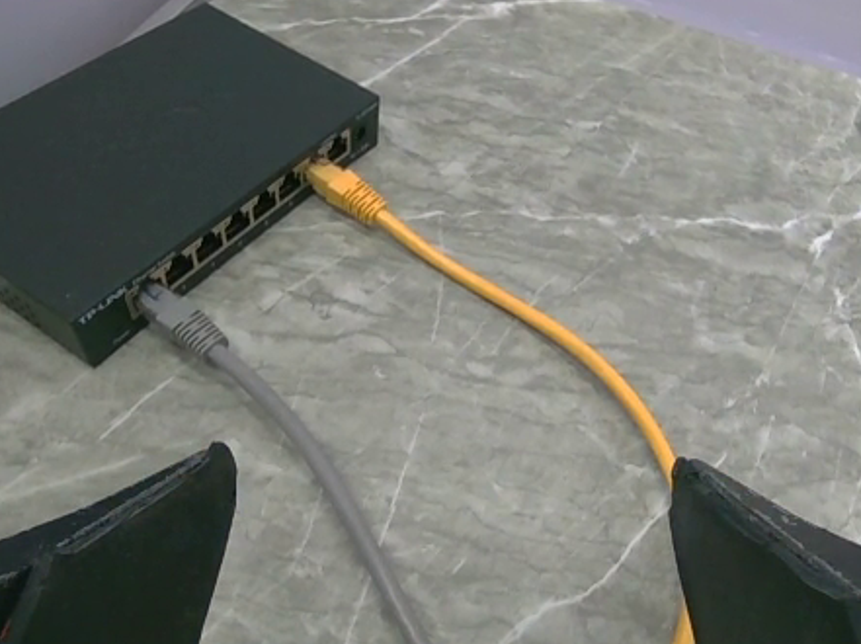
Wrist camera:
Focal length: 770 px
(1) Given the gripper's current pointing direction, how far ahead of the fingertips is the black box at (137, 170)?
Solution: 15.4 cm
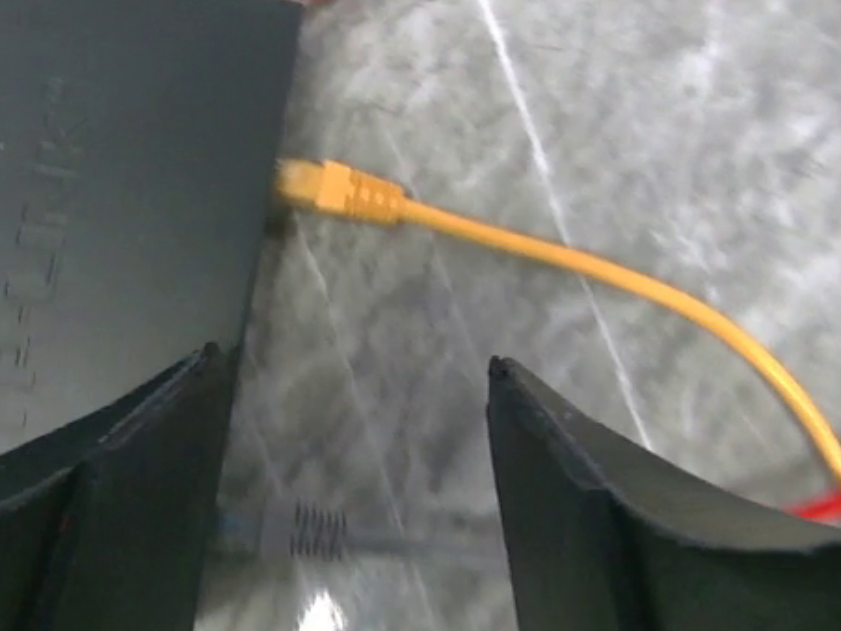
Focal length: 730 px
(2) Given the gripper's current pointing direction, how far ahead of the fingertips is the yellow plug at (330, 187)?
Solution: 5.7 cm
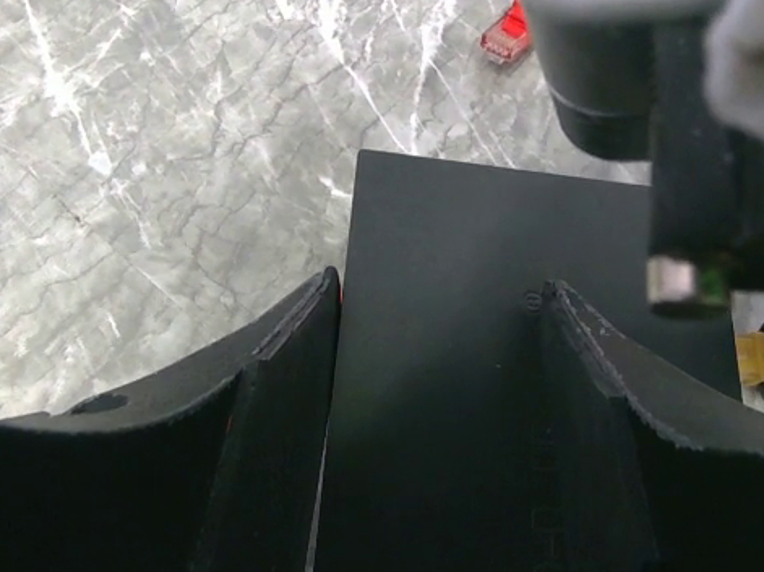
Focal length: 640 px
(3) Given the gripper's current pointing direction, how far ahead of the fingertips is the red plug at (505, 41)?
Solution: 9.5 cm
